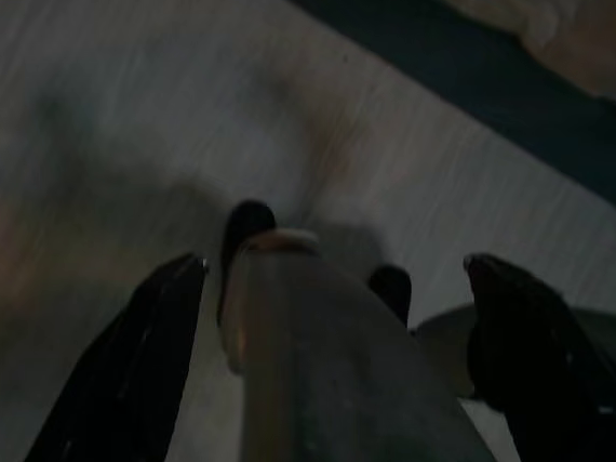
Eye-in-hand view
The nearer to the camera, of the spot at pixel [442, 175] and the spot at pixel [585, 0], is the spot at pixel [585, 0].
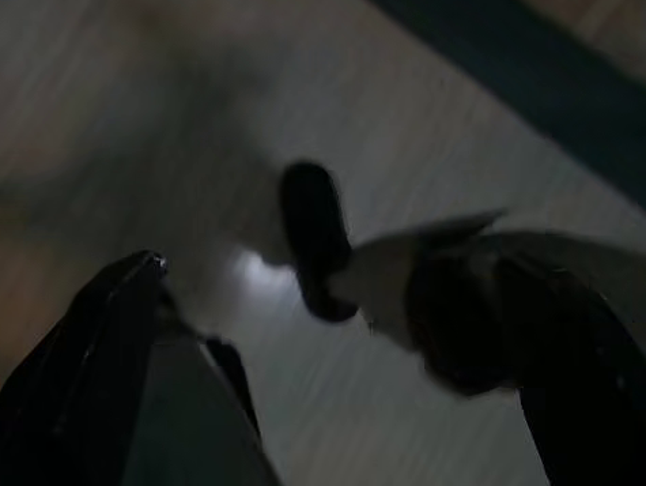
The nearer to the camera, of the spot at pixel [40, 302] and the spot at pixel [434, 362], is the spot at pixel [434, 362].
